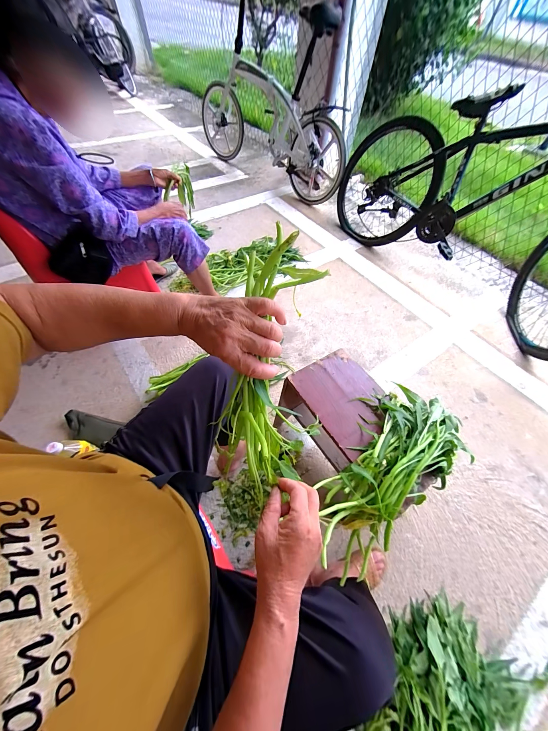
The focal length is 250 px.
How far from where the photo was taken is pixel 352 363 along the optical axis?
0.721 meters

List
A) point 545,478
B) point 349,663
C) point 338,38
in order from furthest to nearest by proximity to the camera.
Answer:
point 338,38
point 545,478
point 349,663

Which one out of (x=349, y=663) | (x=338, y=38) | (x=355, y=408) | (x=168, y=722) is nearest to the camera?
(x=168, y=722)

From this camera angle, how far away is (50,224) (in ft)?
2.448

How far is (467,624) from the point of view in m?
0.660

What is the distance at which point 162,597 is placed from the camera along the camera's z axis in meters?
0.242

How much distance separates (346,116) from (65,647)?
2.396 meters

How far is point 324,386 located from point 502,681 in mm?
814

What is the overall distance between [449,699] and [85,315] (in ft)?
3.364

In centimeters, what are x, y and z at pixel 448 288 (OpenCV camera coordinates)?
(98.4, -43.4, 141.0)

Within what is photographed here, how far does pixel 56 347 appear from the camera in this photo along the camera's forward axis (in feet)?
1.028

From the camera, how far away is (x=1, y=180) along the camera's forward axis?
662mm

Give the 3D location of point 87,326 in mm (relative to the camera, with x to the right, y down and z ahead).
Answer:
(-218, -46, 293)

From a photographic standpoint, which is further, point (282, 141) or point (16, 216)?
point (282, 141)

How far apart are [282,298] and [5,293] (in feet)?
3.753

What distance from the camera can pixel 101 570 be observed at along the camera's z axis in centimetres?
21.0

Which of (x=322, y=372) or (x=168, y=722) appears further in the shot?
(x=322, y=372)

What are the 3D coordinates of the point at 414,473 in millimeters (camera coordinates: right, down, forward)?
(285, 218, 509)

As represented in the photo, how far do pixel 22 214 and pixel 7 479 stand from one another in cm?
89.0

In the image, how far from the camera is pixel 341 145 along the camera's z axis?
5.014ft

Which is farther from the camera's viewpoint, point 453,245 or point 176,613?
point 453,245

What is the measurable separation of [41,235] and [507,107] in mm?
1934

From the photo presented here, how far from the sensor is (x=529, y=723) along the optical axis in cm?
57.2
